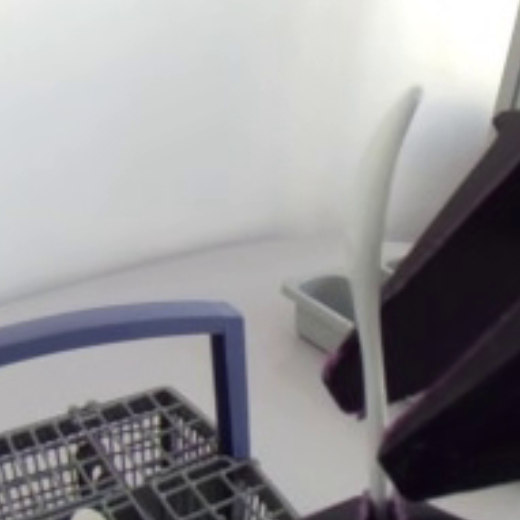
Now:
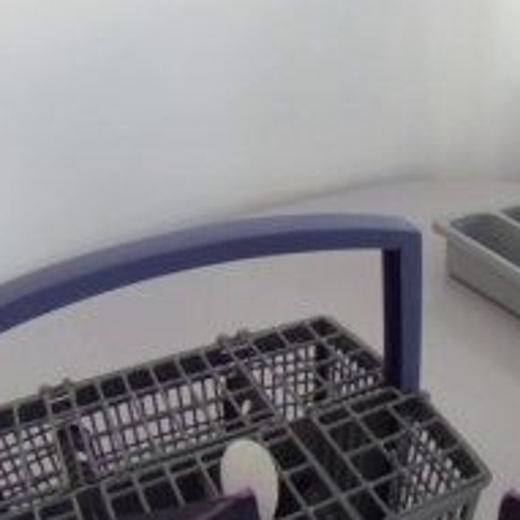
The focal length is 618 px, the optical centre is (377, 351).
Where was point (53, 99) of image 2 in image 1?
out of view
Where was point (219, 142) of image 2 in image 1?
[82, 204]
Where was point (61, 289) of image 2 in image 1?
out of view
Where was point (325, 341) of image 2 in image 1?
[166, 412]
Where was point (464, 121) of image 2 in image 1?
[322, 180]
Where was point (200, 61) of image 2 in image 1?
[67, 123]
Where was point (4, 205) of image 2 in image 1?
out of view
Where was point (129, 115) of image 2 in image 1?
out of view
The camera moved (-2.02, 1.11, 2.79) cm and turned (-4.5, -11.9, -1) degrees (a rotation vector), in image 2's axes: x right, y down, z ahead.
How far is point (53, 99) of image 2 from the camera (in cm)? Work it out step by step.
Match in image 1: out of view, so can't triangulate
Depth by eye ~ 54.0 cm
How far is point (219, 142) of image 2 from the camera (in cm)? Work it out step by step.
Match in image 1: (82, 204)
Lens distortion: too large to triangulate
Depth by eye ~ 70.3 cm
